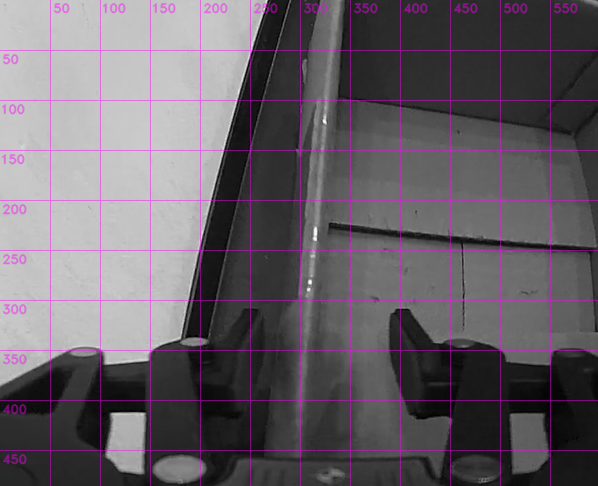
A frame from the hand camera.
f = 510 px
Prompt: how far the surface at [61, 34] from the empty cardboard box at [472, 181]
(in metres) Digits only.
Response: 0.260

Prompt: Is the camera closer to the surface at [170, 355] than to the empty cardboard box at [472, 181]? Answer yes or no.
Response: Yes

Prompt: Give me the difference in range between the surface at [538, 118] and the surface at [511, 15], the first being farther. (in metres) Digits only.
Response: 0.058

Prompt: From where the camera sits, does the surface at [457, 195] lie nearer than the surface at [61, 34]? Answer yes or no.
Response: Yes

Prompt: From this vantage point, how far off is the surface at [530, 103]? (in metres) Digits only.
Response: 0.211

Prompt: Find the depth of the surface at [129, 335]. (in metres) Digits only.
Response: 0.215

